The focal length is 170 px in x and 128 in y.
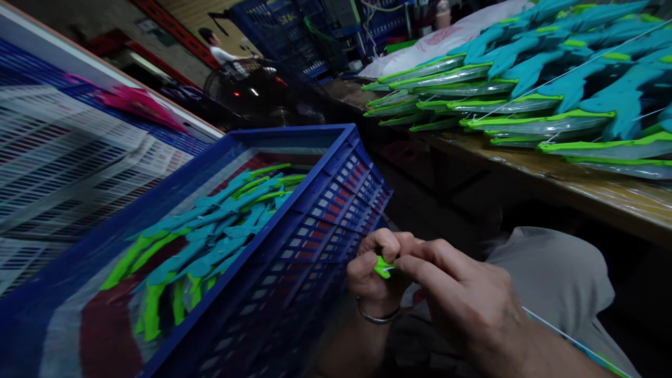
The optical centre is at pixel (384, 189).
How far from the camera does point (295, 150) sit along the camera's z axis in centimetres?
63.6

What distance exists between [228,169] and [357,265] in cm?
83.3

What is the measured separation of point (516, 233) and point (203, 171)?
103.7 centimetres

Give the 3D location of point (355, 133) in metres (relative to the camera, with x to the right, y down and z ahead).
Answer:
(-0.073, -0.185, 0.416)

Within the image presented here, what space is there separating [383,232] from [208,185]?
2.777ft

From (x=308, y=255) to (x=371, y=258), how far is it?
29.9 centimetres

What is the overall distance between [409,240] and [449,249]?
0.162 ft

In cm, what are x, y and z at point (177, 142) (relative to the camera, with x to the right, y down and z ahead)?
(-200.6, -60.5, 161.6)

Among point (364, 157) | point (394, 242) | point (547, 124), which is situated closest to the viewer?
point (394, 242)

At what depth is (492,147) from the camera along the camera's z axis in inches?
15.55

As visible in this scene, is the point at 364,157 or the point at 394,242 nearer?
the point at 394,242

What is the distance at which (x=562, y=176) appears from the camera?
1.015ft

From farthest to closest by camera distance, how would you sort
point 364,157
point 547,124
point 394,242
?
point 364,157 > point 547,124 > point 394,242

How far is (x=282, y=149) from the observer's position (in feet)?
2.15

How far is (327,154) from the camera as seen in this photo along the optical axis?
1.185ft

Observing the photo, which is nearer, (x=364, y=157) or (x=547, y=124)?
(x=547, y=124)

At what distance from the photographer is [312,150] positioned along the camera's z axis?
22.84 inches

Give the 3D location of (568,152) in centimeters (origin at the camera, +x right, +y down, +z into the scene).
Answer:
(28.5, -7.5, 25.8)

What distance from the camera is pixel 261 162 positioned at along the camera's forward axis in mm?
777

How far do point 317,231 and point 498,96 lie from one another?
22.12 inches

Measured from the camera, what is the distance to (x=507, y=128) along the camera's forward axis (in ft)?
0.94

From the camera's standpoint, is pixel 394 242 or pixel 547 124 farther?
pixel 547 124

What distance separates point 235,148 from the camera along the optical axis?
0.69 meters
